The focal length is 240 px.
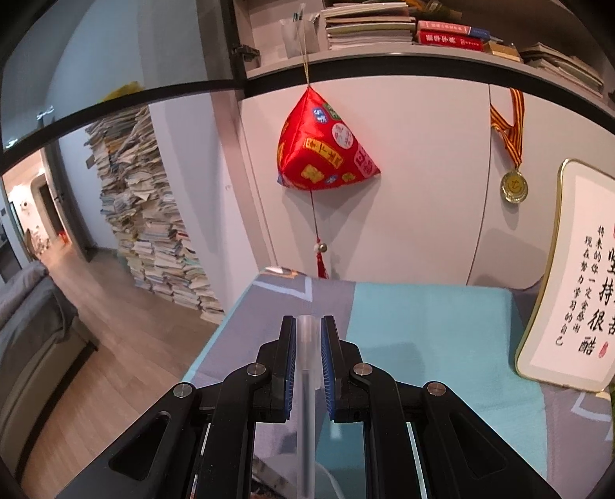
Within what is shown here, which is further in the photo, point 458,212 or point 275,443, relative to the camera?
point 458,212

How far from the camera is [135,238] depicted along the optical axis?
3.407 feet

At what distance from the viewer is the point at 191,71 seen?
328 mm

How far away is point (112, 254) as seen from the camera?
1913 mm

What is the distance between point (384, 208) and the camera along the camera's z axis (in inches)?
18.98

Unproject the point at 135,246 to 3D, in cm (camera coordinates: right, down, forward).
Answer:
(-92.9, -2.5, 106.6)

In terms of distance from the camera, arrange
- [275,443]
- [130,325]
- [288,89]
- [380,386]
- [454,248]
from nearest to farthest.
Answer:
[380,386] < [275,443] < [288,89] < [454,248] < [130,325]

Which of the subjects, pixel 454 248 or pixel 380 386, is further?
pixel 454 248

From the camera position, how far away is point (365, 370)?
2.98 inches

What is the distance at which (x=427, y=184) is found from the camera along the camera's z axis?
419mm

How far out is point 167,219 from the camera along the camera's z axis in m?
0.809

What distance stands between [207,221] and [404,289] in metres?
0.503

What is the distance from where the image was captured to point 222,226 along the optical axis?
23.16 inches

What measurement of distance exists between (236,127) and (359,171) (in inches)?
11.78

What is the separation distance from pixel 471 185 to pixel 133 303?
171.1cm

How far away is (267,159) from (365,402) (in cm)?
52.1

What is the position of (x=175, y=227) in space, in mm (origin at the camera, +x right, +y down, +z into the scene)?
(-503, -89, 821)

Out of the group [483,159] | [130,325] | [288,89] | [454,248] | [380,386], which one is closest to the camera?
[380,386]

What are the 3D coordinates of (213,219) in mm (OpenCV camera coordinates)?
(-240, -79, 586)

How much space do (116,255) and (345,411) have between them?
2636mm

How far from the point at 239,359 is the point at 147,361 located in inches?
37.19

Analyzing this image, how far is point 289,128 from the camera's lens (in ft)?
1.174

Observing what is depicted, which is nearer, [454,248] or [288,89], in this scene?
[288,89]
